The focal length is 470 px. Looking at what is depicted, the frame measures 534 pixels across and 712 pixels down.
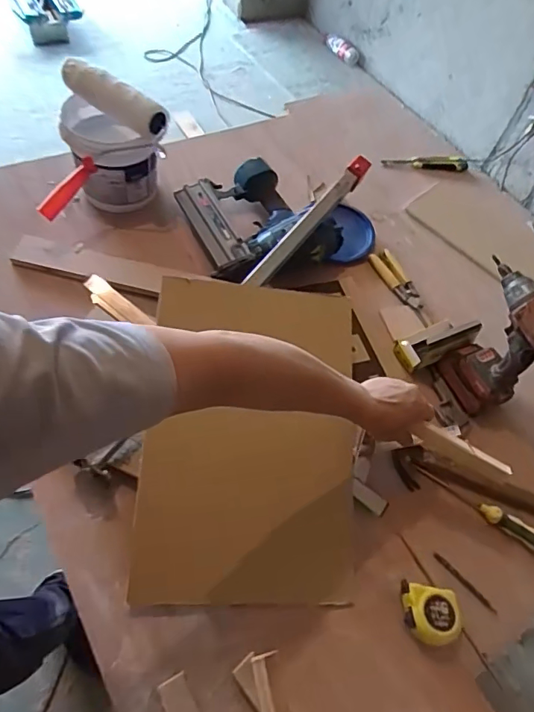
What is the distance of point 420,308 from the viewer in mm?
903

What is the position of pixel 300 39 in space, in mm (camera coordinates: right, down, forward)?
(163, -1549, 2294)

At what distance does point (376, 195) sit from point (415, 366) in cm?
43.9

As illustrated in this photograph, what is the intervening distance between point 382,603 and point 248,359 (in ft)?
1.432

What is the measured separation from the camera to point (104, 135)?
865 millimetres

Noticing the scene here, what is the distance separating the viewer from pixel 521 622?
2.128 feet

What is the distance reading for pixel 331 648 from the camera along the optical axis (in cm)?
61.6

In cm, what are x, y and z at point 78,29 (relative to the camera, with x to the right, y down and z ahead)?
(-73.9, -128.1, 183.6)

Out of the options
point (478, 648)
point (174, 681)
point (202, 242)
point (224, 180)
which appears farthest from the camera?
point (224, 180)

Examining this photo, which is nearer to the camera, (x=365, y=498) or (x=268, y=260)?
(x=365, y=498)

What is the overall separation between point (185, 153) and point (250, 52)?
1.469 metres

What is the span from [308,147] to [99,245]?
525mm

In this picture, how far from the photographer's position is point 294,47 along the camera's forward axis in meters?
2.216

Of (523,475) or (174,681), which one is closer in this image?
(174,681)

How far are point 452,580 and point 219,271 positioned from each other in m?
0.615

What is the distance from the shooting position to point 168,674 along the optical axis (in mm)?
569

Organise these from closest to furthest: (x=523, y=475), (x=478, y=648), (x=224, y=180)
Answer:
(x=478, y=648) < (x=523, y=475) < (x=224, y=180)

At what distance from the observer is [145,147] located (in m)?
0.784

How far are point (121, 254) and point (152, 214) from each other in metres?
0.114

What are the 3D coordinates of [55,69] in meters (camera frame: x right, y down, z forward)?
(-0.818, -1.106, 1.808)

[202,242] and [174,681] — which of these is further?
[202,242]

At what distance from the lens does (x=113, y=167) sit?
2.638 feet

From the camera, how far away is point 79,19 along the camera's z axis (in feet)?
5.882
